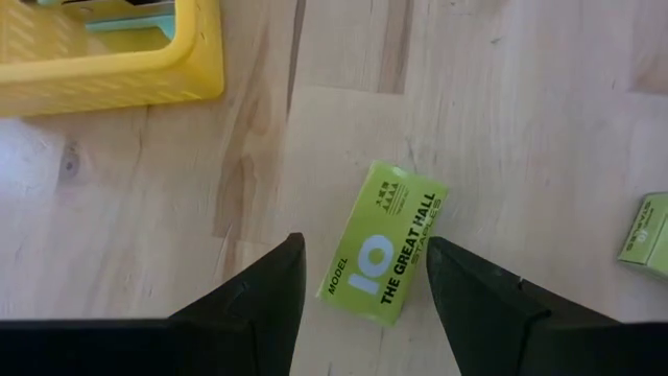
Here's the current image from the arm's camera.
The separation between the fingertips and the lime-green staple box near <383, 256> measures 0.5 inches.
